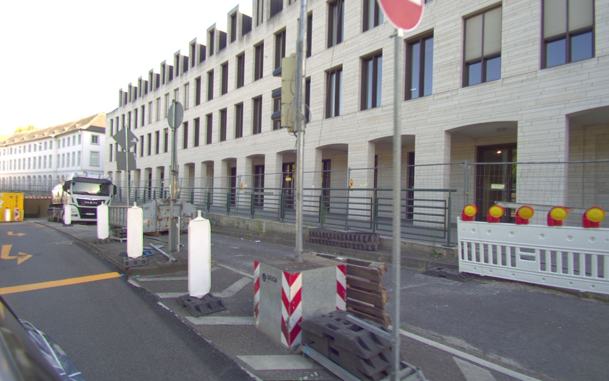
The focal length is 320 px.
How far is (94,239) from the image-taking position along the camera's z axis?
11440 mm

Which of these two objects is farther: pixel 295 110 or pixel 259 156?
pixel 259 156

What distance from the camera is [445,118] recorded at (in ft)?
39.4

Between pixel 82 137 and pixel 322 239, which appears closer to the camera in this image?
pixel 322 239

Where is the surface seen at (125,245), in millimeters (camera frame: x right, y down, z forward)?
(-5320, 1652, 9670)

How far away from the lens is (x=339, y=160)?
784 inches

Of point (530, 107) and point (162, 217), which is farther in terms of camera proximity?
point (162, 217)

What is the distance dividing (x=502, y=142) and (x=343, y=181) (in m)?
8.74

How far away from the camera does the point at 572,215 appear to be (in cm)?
460

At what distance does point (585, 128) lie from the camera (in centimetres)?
1110

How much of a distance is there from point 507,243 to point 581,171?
886 cm

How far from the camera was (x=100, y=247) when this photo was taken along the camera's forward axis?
30.9ft

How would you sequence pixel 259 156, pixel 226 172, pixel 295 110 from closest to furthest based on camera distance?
1. pixel 295 110
2. pixel 259 156
3. pixel 226 172

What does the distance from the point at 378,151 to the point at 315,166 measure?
3.64m

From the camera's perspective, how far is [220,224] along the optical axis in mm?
14558

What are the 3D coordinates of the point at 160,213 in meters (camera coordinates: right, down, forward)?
(-5.89, 0.99, 13.36)

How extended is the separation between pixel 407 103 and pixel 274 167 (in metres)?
18.0

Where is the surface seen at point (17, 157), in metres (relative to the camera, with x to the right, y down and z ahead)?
(-69.50, -7.64, 77.96)

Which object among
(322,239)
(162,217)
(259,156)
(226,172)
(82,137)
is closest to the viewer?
(322,239)

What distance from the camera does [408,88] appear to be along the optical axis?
7.79ft

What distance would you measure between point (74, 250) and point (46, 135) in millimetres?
83583

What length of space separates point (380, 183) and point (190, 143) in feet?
64.6

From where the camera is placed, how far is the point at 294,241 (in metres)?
10.2
